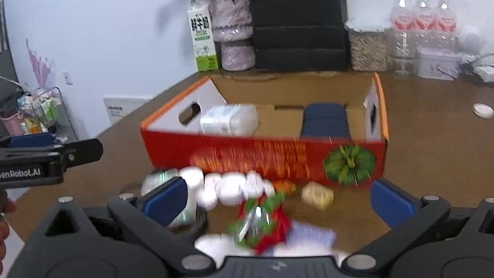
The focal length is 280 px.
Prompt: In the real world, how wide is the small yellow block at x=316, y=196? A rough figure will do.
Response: About 4 centimetres.

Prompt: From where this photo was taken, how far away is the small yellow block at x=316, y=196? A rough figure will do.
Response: 30 centimetres or so.

